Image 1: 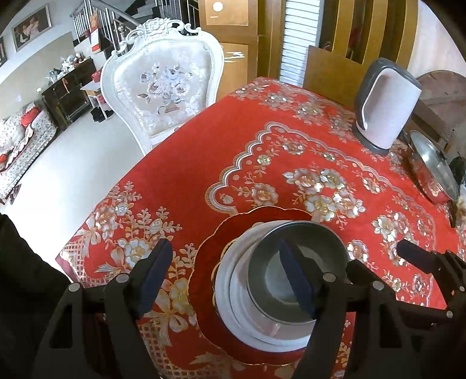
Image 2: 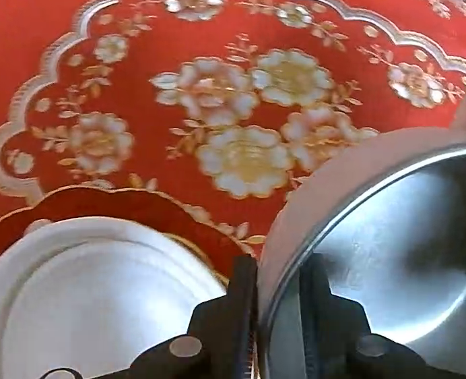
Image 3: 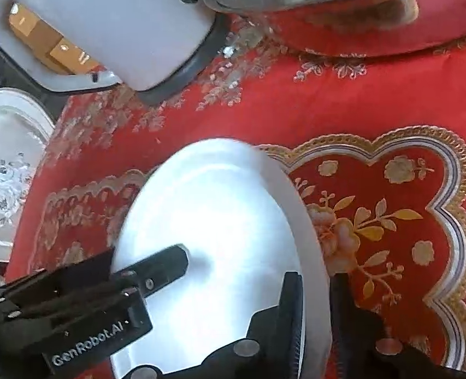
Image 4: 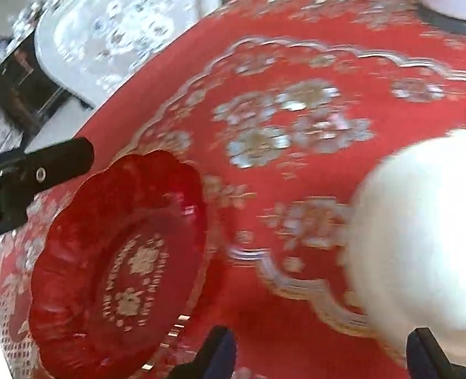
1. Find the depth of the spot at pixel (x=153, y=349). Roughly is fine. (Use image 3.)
171 mm
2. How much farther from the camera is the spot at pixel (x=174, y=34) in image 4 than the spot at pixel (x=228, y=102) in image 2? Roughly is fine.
538 mm
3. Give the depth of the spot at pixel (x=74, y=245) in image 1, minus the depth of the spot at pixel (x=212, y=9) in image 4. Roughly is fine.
-571 mm
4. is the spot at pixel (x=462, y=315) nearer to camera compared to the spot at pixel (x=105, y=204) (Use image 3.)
Yes
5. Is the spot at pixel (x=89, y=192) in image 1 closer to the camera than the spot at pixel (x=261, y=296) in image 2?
No
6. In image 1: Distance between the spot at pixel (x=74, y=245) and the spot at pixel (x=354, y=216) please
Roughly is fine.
532 mm
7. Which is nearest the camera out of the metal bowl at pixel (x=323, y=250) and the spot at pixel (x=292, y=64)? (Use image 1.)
The metal bowl at pixel (x=323, y=250)
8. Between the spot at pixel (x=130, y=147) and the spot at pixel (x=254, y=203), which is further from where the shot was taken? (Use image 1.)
The spot at pixel (x=130, y=147)
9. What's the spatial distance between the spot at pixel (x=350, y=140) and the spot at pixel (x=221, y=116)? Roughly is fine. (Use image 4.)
150 mm
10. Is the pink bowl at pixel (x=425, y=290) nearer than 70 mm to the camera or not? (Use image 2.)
No
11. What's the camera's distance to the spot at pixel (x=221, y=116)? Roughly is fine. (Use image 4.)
370 mm
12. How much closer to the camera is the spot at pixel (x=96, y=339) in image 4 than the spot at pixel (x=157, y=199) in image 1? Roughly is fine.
41 mm
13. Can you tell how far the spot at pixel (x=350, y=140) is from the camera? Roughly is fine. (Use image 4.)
278 mm
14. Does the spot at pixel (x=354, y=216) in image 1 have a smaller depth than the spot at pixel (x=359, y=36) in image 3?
No
